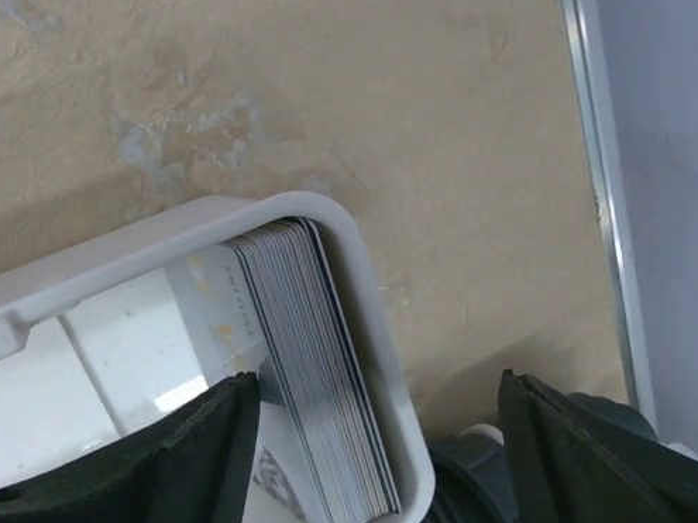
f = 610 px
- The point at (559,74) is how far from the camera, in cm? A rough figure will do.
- 22 centimetres
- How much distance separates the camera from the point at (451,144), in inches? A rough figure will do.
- 8 inches
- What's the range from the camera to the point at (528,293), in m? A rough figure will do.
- 0.24 metres
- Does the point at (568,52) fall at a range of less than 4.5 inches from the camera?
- No
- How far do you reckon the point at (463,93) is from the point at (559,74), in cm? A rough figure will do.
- 4 centimetres
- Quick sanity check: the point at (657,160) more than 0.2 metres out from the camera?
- Yes
